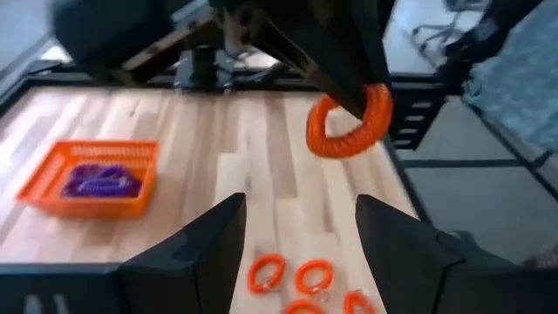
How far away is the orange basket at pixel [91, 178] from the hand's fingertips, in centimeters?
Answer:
Estimated at 40.5 centimetres.
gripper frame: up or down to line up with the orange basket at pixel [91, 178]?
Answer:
Move the gripper down.
